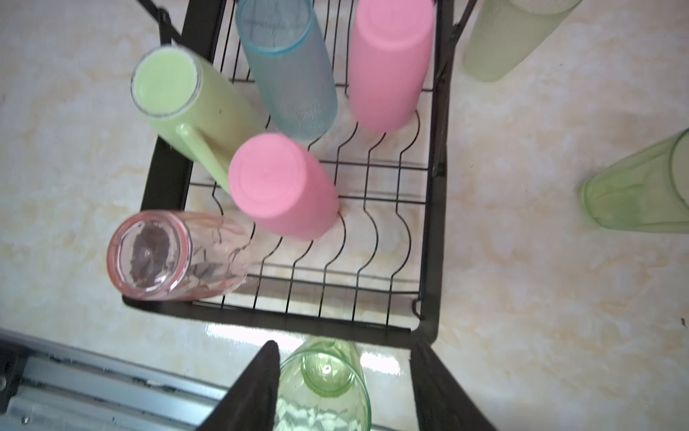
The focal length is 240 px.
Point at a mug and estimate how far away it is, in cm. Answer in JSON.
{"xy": [197, 111], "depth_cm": 18.5}
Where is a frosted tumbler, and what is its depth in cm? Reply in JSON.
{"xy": [281, 36], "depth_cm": 17.2}
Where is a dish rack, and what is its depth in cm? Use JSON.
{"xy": [355, 284], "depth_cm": 27.6}
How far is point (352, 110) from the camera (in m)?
0.28
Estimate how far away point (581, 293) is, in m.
0.26
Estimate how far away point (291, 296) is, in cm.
28.0
